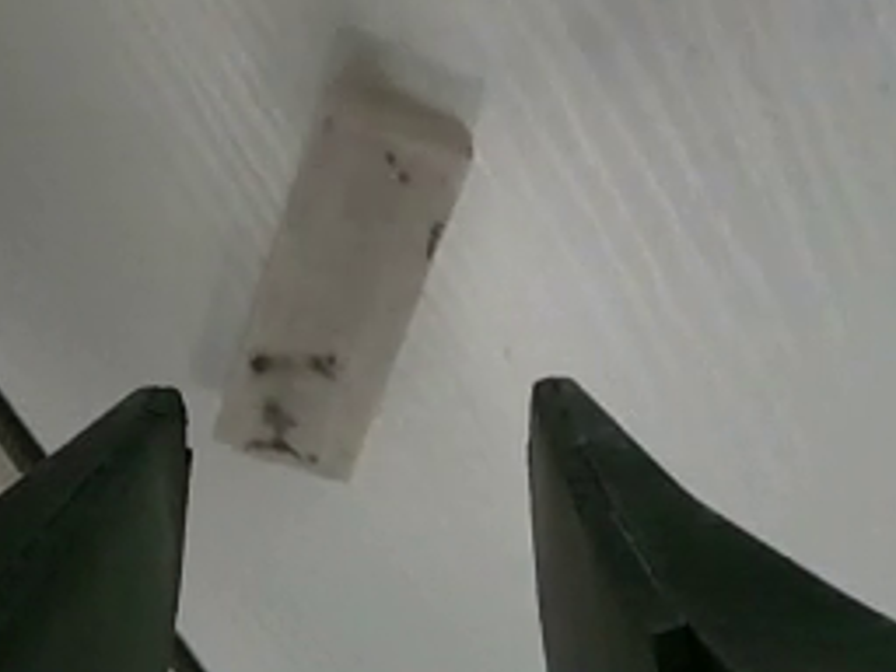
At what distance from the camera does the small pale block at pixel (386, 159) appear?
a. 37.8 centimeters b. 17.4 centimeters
b
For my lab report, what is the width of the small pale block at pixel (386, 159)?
2.1 centimeters
